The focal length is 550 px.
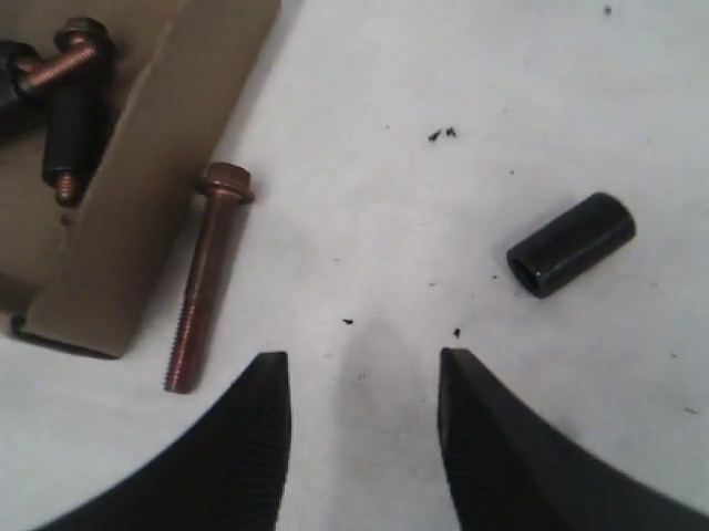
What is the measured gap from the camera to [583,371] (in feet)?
0.569

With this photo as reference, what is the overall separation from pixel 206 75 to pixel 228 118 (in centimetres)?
2.6

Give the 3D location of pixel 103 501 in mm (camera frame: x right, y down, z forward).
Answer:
(-30, 31, 67)

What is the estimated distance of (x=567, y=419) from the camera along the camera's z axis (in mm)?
168

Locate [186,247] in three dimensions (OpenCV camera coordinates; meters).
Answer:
(-0.060, 0.002, 0.196)

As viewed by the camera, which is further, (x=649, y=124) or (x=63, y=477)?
(x=649, y=124)

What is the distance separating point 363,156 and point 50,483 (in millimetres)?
149

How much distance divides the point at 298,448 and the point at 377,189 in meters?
0.094

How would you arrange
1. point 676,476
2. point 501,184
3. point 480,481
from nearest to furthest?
1. point 480,481
2. point 676,476
3. point 501,184

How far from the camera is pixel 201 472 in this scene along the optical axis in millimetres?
73

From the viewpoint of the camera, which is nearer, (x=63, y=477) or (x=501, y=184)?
(x=63, y=477)

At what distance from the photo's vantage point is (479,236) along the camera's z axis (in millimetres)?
194

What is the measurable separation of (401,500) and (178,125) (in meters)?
0.133

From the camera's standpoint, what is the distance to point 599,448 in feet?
0.539

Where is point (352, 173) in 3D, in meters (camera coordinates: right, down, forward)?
(-0.001, -0.026, 0.207)

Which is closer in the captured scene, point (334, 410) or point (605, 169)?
point (334, 410)

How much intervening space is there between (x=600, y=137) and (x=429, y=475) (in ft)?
0.455

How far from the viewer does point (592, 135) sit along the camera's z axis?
0.210 meters

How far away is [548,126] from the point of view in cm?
21.3

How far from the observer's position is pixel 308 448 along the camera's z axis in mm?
168

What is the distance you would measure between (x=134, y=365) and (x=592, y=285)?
0.154m

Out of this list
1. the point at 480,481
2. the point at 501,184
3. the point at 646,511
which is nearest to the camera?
the point at 646,511

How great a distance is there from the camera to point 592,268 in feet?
0.615
